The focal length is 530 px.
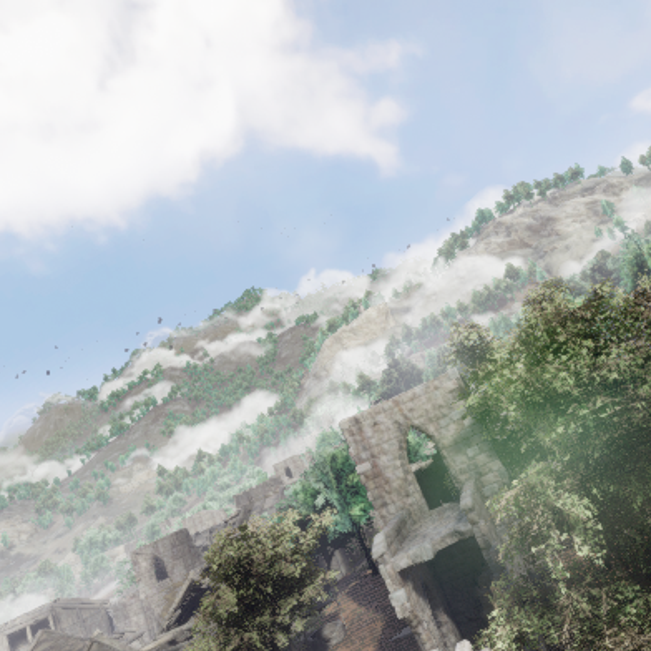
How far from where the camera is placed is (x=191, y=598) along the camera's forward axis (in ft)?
141

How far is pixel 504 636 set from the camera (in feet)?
33.6

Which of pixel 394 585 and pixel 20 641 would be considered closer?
pixel 394 585

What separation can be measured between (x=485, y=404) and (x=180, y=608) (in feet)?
107

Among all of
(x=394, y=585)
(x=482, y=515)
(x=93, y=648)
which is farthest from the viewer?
(x=93, y=648)

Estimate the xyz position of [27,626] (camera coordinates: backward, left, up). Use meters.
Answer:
(-65.33, 33.41, -34.03)

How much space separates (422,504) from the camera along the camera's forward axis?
2367 centimetres

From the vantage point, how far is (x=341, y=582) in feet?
157

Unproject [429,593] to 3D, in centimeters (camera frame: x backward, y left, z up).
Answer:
(-2104, -413, -1031)

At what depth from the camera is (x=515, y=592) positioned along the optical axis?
37.2 feet

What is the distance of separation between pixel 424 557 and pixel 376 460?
21.7 feet

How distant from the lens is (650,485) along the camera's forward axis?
836cm

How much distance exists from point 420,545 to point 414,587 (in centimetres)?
209

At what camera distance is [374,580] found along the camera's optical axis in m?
34.2

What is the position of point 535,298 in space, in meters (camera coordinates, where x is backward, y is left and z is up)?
(-24.17, -9.91, 1.28)

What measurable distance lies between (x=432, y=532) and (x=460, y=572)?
4403 millimetres

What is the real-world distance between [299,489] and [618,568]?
91.7 feet

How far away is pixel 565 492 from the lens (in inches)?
357

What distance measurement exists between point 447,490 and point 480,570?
20.4 ft

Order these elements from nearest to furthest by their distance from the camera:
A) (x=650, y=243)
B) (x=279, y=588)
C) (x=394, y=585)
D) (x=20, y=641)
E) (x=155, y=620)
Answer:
(x=394, y=585)
(x=279, y=588)
(x=650, y=243)
(x=155, y=620)
(x=20, y=641)

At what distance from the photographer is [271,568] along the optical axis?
23.7 meters

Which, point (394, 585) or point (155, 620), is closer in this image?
point (394, 585)

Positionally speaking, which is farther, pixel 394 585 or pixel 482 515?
pixel 482 515
